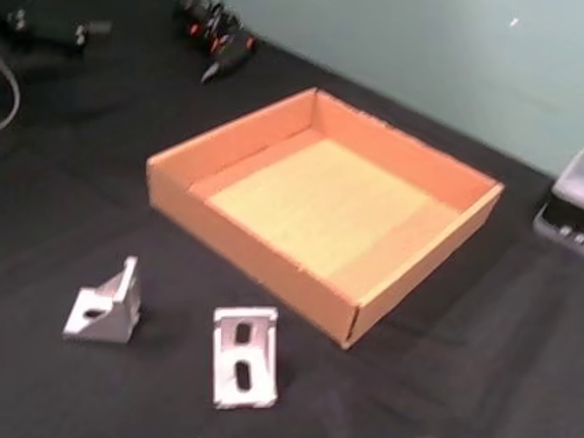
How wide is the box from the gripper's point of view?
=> 20.6 cm
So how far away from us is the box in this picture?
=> 36.6 cm
